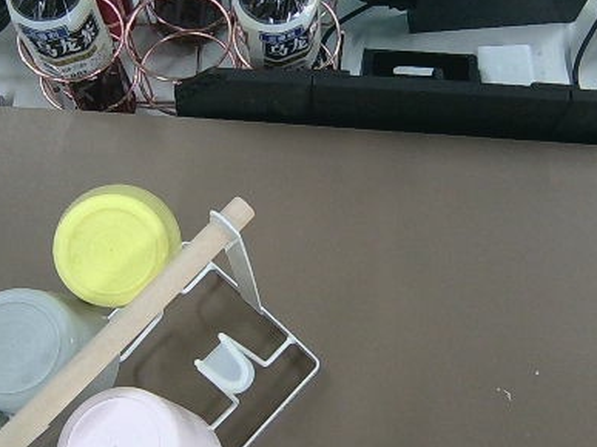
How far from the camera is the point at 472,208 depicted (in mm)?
535

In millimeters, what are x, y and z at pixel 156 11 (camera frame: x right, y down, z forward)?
(-130, -194, 652)

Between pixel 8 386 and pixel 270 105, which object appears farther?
pixel 270 105

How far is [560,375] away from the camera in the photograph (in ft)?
1.619

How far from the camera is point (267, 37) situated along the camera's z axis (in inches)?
20.10

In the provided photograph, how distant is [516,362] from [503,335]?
2.0 cm

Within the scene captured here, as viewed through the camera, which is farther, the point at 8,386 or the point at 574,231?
the point at 574,231

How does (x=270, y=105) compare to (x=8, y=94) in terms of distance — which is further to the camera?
(x=8, y=94)

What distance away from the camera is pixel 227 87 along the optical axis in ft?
1.740

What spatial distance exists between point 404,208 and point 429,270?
5.0cm

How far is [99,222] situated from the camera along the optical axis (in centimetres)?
35.7

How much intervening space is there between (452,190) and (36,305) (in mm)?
318

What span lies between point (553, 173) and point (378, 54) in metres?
0.195

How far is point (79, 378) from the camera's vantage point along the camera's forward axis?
32.2 cm

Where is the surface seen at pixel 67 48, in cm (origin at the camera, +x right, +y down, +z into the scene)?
(-17.1, -12.9, 52.5)

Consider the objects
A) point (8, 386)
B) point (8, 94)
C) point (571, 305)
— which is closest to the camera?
point (8, 386)

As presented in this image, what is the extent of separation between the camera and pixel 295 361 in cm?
49.5

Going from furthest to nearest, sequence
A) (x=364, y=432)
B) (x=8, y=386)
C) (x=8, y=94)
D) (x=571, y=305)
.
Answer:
(x=8, y=94), (x=571, y=305), (x=364, y=432), (x=8, y=386)

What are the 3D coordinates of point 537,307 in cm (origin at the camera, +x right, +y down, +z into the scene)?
(16.8, 5.9, 51.0)

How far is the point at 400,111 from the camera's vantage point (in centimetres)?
53.9

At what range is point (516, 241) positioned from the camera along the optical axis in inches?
20.75

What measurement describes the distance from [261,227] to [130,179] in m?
0.108

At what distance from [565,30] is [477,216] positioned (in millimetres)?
285
